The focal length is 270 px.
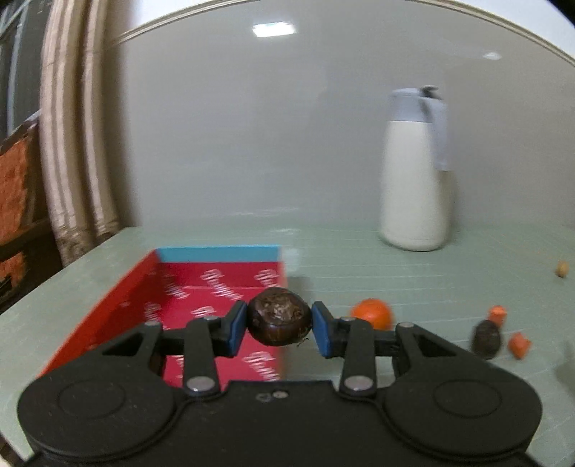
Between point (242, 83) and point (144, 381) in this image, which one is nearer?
point (144, 381)

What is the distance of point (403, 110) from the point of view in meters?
0.349

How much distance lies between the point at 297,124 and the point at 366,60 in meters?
0.205

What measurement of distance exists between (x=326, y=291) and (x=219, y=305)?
0.129 m

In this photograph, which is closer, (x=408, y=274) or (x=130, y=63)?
(x=408, y=274)

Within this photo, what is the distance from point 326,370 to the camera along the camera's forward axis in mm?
207

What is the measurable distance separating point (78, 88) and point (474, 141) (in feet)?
3.107

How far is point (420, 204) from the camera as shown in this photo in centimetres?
37.5

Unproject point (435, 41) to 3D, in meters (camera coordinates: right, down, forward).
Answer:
(0.331, -0.434, 0.384)

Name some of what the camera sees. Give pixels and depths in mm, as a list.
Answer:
- white jug [413,187]: 370 mm
- dark brown round fruit [279,316]: 124 mm
- red box [144,298]: 277 mm
- green table [359,266]: 375 mm

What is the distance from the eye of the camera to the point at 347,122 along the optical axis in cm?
49.1

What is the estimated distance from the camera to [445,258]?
37.4 centimetres

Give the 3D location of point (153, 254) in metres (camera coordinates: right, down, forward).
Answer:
(-0.159, 0.015, 0.307)

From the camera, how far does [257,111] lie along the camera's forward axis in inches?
20.11

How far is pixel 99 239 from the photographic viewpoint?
0.575 metres

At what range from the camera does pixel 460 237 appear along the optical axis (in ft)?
1.467

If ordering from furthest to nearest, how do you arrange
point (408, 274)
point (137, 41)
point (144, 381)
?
point (137, 41) → point (408, 274) → point (144, 381)

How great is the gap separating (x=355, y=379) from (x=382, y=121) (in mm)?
533
